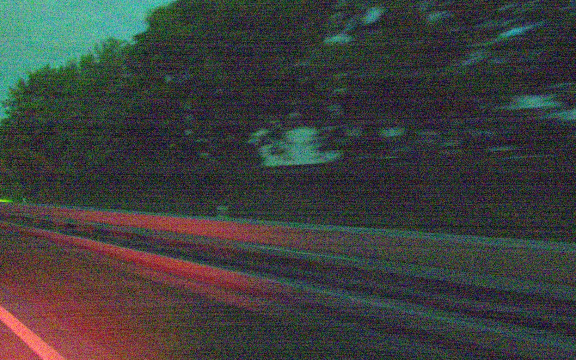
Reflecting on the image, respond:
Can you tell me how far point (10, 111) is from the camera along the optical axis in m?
42.9

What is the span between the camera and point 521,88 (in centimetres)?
1188

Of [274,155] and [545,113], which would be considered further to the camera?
[274,155]

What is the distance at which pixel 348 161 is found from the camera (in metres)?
18.8

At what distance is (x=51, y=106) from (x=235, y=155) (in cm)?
3192

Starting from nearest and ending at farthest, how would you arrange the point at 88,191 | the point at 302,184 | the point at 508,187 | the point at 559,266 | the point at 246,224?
1. the point at 559,266
2. the point at 508,187
3. the point at 246,224
4. the point at 302,184
5. the point at 88,191

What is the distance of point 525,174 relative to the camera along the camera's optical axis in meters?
14.1

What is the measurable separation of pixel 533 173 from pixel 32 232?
16.3m

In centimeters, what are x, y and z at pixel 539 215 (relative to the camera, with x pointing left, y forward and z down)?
(-923, 1358, 129)

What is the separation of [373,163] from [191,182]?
14758 mm

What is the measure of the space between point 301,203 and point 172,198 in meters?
13.5

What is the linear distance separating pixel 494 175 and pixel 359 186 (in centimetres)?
588

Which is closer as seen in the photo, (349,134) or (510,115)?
(510,115)

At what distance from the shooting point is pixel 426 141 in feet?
53.9

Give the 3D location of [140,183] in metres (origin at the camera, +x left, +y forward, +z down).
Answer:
(13.46, 31.25, 0.35)

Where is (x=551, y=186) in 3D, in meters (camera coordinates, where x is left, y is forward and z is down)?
(-10.30, 14.49, 0.27)

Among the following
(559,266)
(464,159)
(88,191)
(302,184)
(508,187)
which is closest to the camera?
(559,266)

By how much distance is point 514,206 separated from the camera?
46.1ft

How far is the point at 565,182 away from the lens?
550 inches

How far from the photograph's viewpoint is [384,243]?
12.5 metres

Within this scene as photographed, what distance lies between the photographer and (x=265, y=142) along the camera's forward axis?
22.9 metres

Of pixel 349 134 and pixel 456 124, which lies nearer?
pixel 456 124

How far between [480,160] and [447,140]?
1.99 metres
